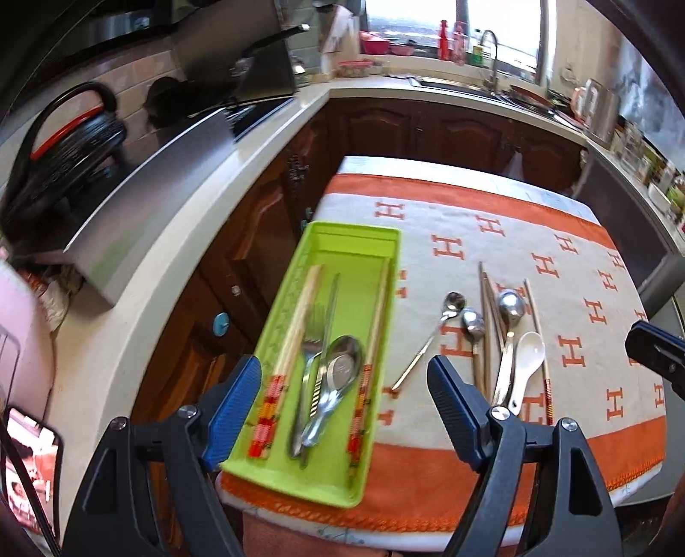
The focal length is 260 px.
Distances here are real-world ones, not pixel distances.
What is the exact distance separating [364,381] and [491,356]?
0.484 feet

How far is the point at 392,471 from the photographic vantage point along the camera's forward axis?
19.7 centimetres

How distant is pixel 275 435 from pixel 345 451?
0.068m

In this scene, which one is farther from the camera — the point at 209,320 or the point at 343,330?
the point at 209,320

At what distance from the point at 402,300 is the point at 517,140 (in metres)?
0.951

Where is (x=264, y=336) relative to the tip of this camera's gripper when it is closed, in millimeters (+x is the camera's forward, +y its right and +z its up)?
(109, -71, -8)

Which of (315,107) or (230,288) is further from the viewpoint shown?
(315,107)

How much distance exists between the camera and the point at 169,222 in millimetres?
287

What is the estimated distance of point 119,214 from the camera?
202 millimetres

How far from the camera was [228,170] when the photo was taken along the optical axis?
0.355 meters

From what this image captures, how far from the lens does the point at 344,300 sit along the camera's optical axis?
1.027ft

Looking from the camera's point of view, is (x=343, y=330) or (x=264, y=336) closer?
(x=264, y=336)

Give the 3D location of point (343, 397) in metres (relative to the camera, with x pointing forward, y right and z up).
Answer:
(0.243, 0.003, -0.105)

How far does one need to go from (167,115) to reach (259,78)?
1.181 feet

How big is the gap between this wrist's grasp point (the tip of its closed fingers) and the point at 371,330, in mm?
157

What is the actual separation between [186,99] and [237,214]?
1.291 ft

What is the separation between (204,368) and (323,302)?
0.725ft

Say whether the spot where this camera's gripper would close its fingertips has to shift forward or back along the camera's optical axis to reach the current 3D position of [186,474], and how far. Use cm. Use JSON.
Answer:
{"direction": "back", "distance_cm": 8.5}

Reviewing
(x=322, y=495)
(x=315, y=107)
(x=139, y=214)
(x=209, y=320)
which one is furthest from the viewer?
(x=315, y=107)

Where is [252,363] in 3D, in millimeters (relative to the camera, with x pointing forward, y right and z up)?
(105, -38, -31)

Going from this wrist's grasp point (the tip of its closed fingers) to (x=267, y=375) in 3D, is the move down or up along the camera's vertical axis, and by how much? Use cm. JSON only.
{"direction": "down", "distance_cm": 4.9}

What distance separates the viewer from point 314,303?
0.311 m

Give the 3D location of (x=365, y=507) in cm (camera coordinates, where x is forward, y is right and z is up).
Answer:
(17.7, 2.2, -19.4)

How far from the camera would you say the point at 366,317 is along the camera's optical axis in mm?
297

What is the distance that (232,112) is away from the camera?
56.6 centimetres

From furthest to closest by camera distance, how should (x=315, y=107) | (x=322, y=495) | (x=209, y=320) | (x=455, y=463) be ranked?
(x=315, y=107) → (x=209, y=320) → (x=455, y=463) → (x=322, y=495)

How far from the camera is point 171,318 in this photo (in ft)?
0.893
